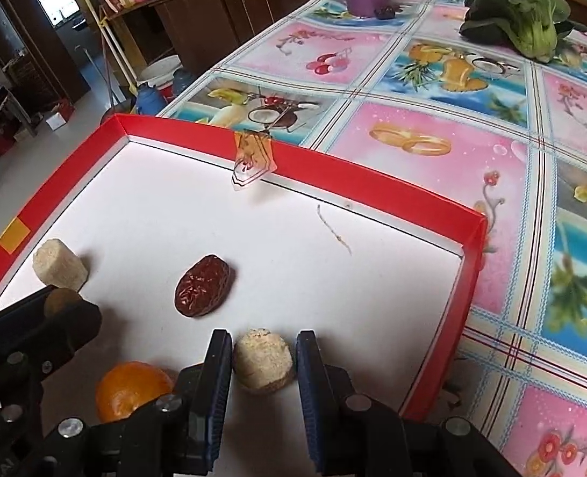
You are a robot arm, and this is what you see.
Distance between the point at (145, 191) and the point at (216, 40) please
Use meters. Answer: 1.364 m.
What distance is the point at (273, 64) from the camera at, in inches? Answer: 11.3 in.
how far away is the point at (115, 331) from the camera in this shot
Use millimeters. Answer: 141 mm.
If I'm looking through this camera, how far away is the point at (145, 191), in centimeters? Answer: 19.7 cm.
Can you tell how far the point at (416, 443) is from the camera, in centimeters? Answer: 6.6 cm.
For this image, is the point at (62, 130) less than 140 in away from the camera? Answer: Yes.
